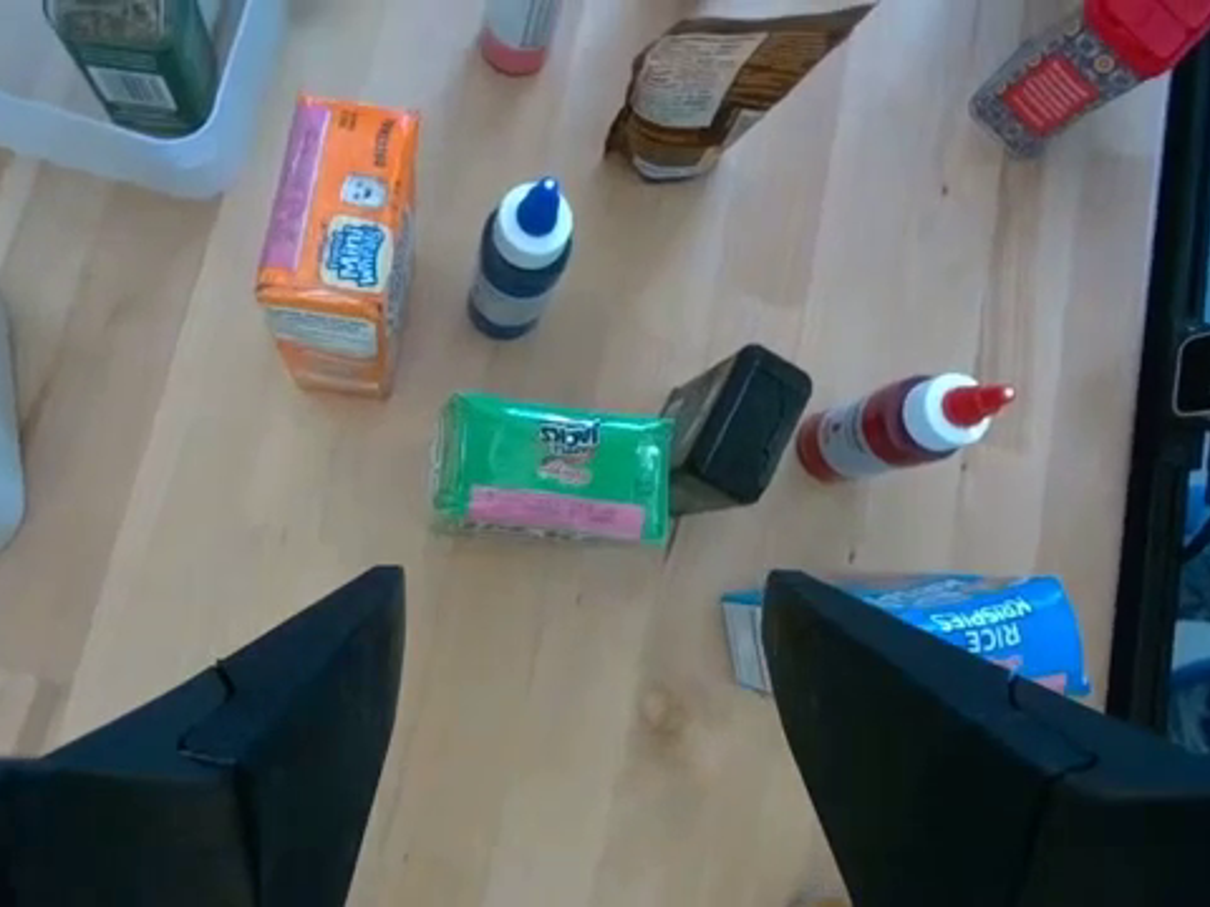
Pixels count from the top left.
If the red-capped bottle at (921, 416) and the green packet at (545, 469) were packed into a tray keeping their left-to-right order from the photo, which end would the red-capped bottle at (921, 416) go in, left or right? right
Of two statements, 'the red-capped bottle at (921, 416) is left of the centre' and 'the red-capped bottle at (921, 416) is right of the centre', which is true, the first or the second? the second
